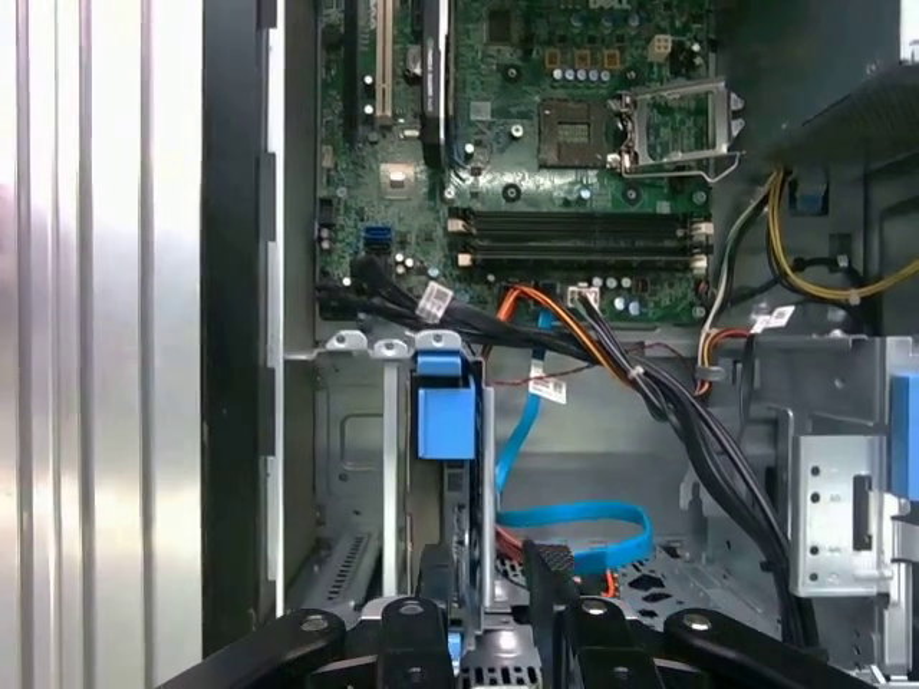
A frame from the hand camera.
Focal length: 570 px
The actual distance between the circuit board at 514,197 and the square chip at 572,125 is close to 5.8 centimetres.
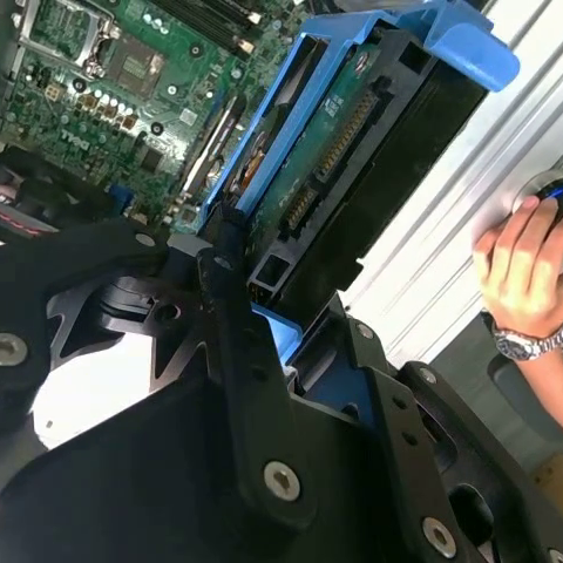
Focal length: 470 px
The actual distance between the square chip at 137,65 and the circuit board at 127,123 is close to 5.0 centimetres.
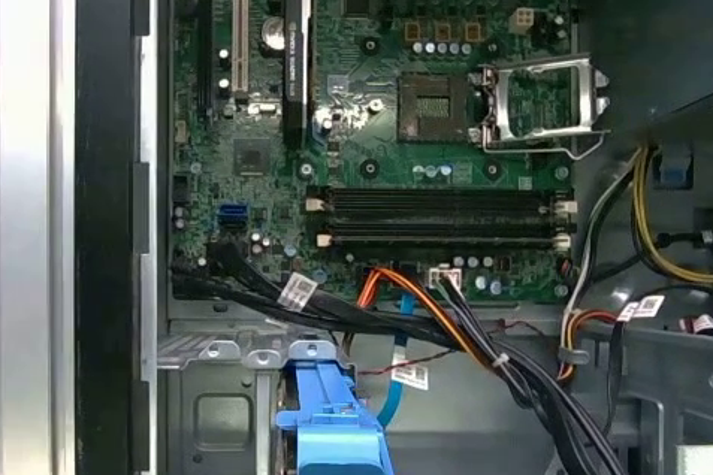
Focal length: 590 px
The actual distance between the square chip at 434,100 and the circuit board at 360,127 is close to 4.8 centimetres.
